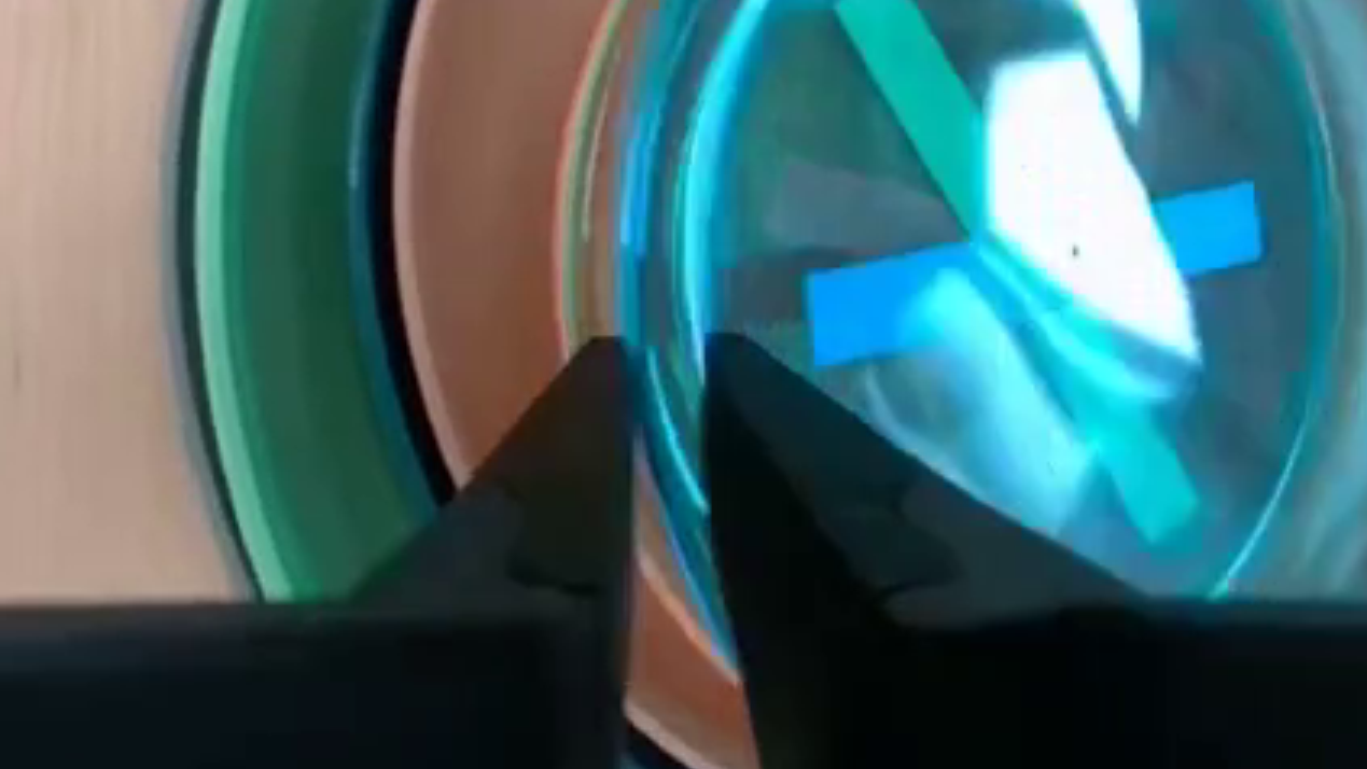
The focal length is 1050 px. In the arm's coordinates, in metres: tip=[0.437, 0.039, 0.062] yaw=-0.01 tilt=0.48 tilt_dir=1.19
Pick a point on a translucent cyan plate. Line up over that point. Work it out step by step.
Translucent cyan plate: at (1055, 143)
Where the gripper would land: (546, 382)
Offset right in the picture ≈ 0.069 m
Offset up in the picture ≈ 0.036 m
Picture right, in the arm's axes = (cos(yaw), sin(yaw)) = (cos(-0.01), sin(-0.01)) = (1.000, -0.010)
Picture up, in the arm's axes = (-sin(yaw), cos(yaw)) = (0.010, 1.000)
Move = offset right × picture right + offset up × picture up = 0.069 × (1.000, -0.010) + 0.036 × (0.010, 1.000) = (0.069, 0.035) m
Goal = tip + move = (0.437, 0.039) + (0.069, 0.035) = (0.506, 0.074) m
Distance to move = √(0.069² + 0.035²) = 0.077 m
Lined up before the move (within 0.02 m)? 0.077 ≥ 0.02, so no
